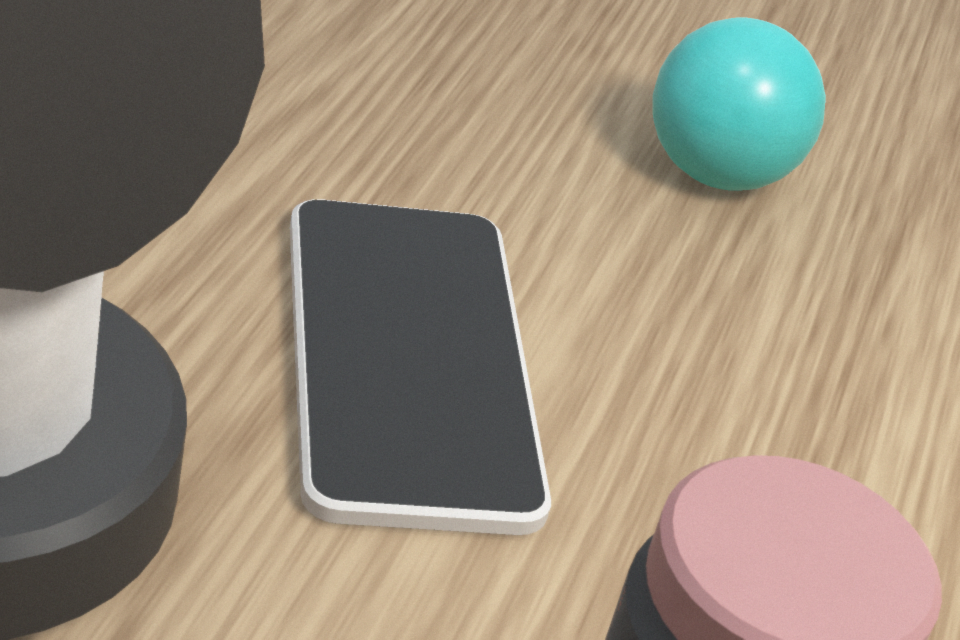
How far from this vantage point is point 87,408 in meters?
0.467

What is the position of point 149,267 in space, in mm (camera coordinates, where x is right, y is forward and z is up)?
(-101, 580, 16)

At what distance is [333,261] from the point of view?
23.08 inches

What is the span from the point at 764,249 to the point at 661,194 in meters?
0.042

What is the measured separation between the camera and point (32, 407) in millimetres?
443

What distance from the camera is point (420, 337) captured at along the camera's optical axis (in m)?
0.565

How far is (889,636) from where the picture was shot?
0.349m

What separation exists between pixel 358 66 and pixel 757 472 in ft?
1.167

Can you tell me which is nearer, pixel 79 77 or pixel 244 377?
pixel 79 77

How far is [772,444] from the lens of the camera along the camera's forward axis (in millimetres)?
570

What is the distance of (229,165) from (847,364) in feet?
0.699

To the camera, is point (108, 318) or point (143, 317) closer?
point (108, 318)

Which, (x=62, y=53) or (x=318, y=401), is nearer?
(x=62, y=53)

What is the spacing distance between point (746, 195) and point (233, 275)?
19.8 cm

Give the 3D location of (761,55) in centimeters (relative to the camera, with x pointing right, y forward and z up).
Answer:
(9.5, 64.0, 8.9)

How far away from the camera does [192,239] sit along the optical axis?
23.42 inches

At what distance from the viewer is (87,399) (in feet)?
1.524
